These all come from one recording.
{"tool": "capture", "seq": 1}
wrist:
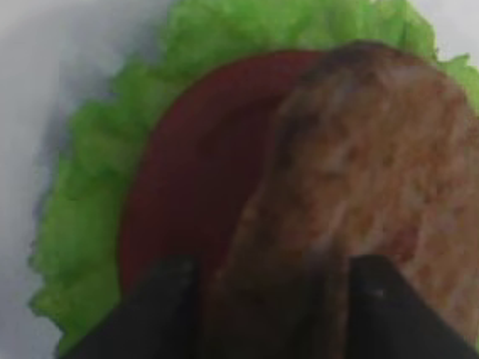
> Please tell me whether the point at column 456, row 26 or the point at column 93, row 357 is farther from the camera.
the point at column 456, row 26
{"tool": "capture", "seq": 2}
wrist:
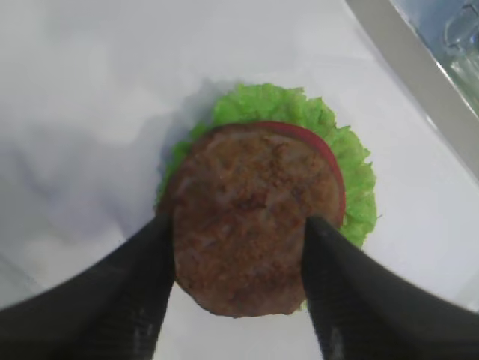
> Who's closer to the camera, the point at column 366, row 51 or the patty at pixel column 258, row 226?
the patty at pixel column 258, row 226
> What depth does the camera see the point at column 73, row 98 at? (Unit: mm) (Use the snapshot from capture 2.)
183 mm
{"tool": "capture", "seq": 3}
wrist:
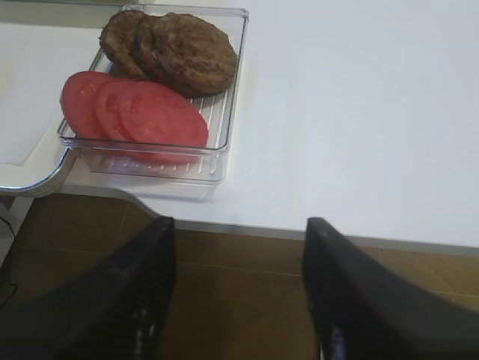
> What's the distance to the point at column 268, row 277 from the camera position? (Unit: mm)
1208 mm
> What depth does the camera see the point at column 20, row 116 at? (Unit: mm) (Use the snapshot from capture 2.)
178 mm
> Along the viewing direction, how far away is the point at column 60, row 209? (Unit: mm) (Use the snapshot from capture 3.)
1317 mm
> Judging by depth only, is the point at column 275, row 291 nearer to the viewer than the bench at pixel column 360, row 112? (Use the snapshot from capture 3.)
nope
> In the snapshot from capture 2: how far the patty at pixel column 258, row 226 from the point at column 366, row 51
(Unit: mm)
130 mm
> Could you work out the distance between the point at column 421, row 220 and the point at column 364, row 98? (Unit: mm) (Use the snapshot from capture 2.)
86 mm
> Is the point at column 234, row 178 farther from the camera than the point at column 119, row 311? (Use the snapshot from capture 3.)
yep
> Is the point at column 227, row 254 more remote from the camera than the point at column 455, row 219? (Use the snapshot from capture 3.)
yep
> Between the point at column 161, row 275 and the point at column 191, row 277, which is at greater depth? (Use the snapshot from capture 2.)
the point at column 191, row 277
